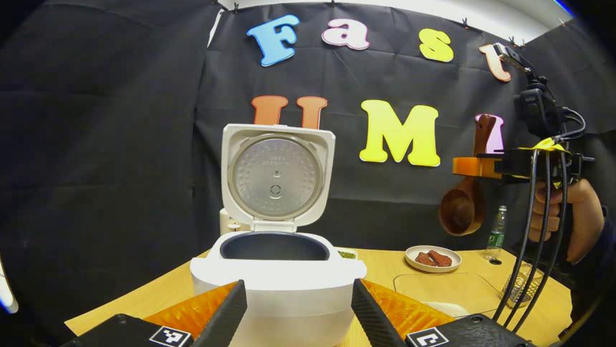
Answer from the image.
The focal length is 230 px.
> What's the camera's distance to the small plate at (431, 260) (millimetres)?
Estimated at 579 mm.
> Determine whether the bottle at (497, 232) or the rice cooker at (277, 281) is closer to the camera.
Closer: the rice cooker
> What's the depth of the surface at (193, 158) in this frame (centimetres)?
Estimated at 85.8 cm.
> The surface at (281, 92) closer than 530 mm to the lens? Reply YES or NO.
NO
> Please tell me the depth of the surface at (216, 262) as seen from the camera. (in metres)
0.223 m or so.
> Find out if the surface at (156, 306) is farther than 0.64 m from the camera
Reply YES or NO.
NO
